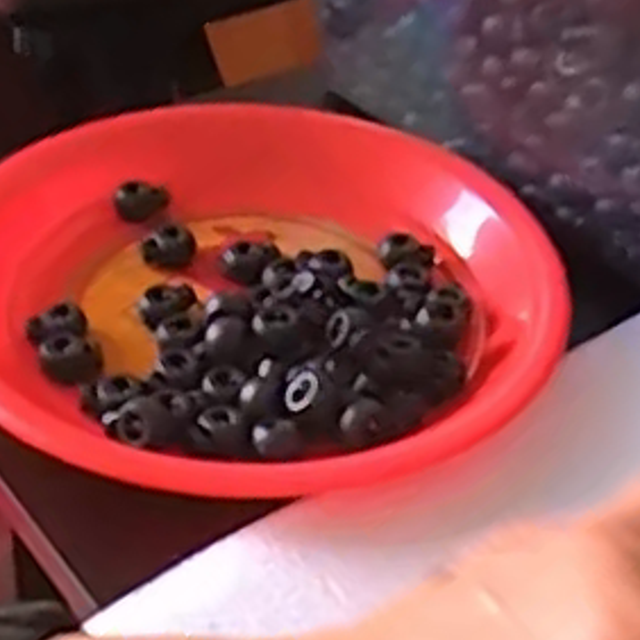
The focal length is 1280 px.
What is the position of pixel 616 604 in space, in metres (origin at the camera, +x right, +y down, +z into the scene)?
(0.057, 0.055, 0.253)

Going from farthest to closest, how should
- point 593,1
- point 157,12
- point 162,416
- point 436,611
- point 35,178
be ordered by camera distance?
point 157,12 > point 35,178 > point 593,1 > point 162,416 > point 436,611

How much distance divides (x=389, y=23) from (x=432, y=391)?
0.205 metres

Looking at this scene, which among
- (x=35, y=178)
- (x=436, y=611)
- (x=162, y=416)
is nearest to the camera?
(x=436, y=611)

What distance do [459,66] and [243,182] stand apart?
0.336 ft

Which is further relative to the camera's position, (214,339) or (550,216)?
(550,216)

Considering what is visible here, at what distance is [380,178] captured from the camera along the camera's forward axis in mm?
547

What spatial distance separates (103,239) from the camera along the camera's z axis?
519mm

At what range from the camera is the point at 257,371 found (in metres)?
0.433

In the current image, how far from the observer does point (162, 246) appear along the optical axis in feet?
1.636

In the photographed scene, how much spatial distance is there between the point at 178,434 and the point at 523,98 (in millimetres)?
202

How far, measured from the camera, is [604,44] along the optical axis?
0.468 metres

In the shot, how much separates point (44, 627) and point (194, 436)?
13.7cm

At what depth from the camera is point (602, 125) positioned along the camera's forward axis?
487 mm

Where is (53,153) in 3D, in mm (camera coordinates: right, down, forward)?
(-111, -69, 526)

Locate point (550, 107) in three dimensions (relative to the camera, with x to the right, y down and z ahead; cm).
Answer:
(8.9, -8.3, 50.4)

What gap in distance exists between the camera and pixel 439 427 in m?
0.415

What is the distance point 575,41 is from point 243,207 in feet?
0.485

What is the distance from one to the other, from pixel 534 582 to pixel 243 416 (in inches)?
6.62

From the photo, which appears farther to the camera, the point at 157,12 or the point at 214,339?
the point at 157,12

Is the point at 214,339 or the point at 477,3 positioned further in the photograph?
the point at 477,3

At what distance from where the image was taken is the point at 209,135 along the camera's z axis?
55.0 cm

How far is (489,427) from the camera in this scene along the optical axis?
0.418 meters
